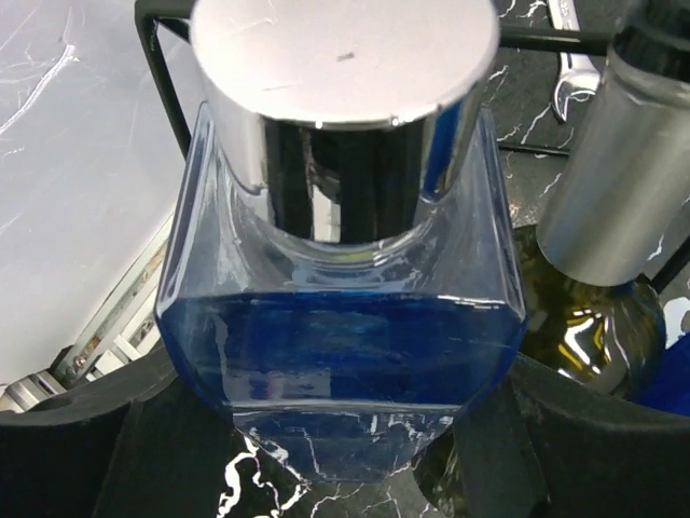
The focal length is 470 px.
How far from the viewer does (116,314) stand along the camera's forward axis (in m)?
0.411

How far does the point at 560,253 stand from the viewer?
0.123m

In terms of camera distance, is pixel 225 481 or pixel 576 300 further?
pixel 225 481

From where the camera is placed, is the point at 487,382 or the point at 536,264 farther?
the point at 536,264

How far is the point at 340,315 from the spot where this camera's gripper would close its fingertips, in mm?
80

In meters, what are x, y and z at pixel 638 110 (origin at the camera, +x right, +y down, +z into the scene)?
(0.057, -0.029, 0.089)

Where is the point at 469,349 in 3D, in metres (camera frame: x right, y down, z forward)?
(0.020, 0.014, 0.074)

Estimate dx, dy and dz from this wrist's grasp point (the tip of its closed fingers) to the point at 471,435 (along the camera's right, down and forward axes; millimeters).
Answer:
(31, 23, -40)

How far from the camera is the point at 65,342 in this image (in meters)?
0.418

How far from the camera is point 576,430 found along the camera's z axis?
60 millimetres

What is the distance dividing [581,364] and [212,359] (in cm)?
11.1

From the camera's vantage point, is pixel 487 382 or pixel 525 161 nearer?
pixel 487 382

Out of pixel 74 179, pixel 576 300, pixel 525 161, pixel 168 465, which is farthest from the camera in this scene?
pixel 525 161

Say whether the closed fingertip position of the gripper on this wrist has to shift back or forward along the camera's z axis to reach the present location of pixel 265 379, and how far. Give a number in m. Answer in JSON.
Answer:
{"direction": "back", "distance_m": 0.069}

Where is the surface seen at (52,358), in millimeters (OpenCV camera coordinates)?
(-265, 90, 421)

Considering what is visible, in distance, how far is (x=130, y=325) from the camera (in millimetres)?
396

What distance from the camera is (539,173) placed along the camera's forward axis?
29.4 cm

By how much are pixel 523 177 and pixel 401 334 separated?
256mm

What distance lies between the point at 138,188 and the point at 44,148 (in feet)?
0.313

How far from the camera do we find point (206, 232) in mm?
75

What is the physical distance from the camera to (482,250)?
72 mm

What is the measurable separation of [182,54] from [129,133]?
55mm

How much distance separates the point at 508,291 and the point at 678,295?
284 mm

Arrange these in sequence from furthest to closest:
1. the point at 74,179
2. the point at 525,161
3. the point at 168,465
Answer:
the point at 525,161, the point at 74,179, the point at 168,465

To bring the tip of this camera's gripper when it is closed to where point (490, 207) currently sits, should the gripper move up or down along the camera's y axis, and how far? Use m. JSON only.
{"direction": "up", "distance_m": 0.028}

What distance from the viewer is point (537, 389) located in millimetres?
83

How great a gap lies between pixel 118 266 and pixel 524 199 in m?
0.320
